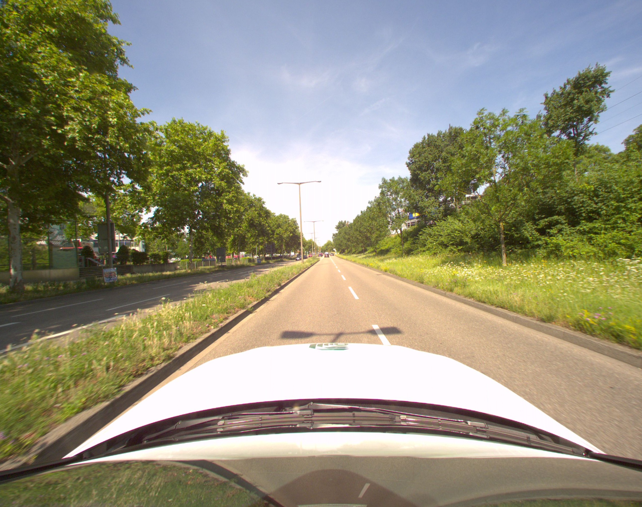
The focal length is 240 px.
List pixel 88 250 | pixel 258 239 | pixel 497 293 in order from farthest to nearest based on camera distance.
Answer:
1. pixel 258 239
2. pixel 88 250
3. pixel 497 293

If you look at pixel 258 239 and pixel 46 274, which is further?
pixel 258 239

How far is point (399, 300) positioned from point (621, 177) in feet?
44.9

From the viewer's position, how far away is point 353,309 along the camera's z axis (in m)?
6.44

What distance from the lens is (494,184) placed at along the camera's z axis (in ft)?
37.2

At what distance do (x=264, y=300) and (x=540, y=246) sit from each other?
48.1 ft

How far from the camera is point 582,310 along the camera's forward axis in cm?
439

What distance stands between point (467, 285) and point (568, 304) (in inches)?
126

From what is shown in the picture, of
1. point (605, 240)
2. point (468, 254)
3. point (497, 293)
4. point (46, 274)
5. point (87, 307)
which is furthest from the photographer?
point (46, 274)

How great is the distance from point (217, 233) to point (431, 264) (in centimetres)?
2656

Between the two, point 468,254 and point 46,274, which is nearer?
point 468,254

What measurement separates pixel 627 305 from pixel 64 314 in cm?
1298

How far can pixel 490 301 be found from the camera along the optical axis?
20.2ft

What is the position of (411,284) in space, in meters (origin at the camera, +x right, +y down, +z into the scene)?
(4.10, 1.50, 11.45)

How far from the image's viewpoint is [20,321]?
6502 millimetres

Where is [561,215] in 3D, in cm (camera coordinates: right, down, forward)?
(1196, -185, 1220)

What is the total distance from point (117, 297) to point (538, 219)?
72.2 ft

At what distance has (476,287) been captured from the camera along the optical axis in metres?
7.32

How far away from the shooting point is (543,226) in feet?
46.6

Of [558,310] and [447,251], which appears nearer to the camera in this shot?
[558,310]

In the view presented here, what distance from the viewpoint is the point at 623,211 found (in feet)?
32.0

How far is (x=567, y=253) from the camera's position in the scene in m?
9.74

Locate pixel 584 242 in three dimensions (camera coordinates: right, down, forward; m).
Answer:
(11.33, -0.42, 10.49)
